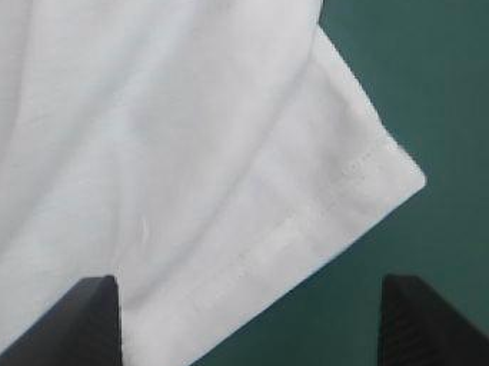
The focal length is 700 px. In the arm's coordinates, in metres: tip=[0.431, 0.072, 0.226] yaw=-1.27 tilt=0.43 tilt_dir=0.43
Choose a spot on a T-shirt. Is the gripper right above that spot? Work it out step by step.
T-shirt: pixel (62, 70)
Where the gripper would land: (261, 254)
Error right in the picture ~ -0.076 m
Error up in the picture ~ 0.066 m
Picture right, in the arm's axes = (cos(yaw), sin(yaw)) = (cos(-1.27), sin(-1.27)) = (0.296, -0.955)
Picture up, in the arm's axes = (-sin(yaw), cos(yaw)) = (0.955, 0.296)
Move = error right * picture right + error up * picture up = -0.076 * (0.296, -0.955) + 0.066 * (0.955, 0.296) = (0.041, 0.092) m
New position = tip + move = (0.431, 0.072) + (0.041, 0.092) = (0.472, 0.164) m
Length of the move = sqrt(0.041**2 + 0.092**2) = 0.101 m
Lined up (within 0.02 m)? 0.101 >= 0.02, so no
